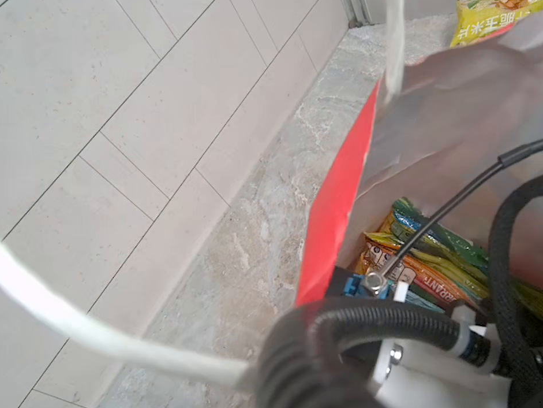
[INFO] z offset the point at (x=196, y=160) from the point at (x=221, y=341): 153 mm
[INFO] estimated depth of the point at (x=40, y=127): 487 mm
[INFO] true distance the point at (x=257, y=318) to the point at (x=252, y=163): 305 mm
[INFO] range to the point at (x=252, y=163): 700 mm
